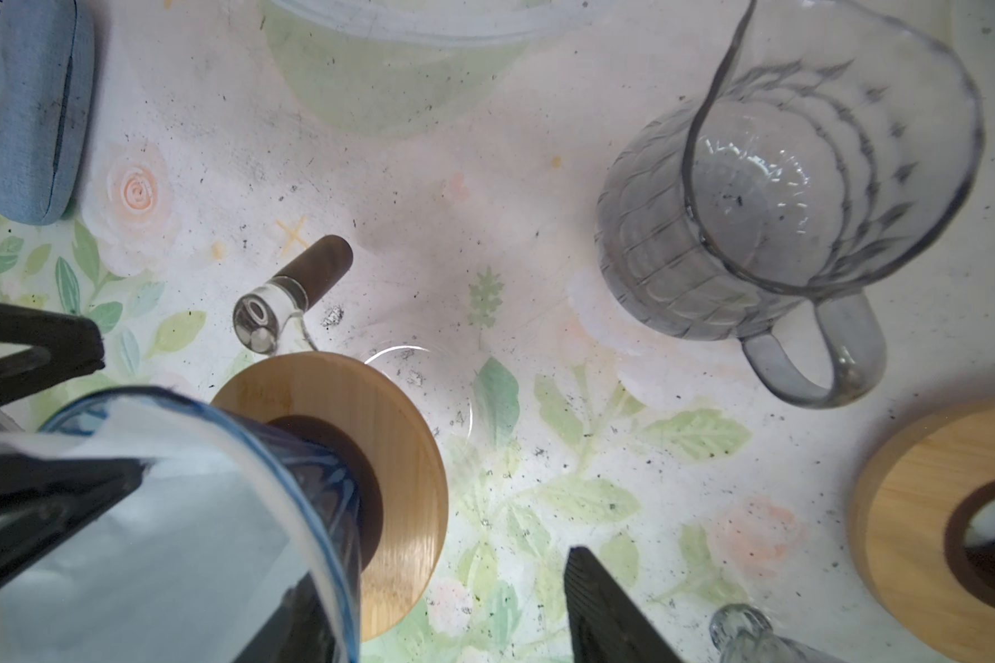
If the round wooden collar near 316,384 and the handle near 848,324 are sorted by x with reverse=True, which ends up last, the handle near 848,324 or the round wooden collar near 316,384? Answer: the round wooden collar
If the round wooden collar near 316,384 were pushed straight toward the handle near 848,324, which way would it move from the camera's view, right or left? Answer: right
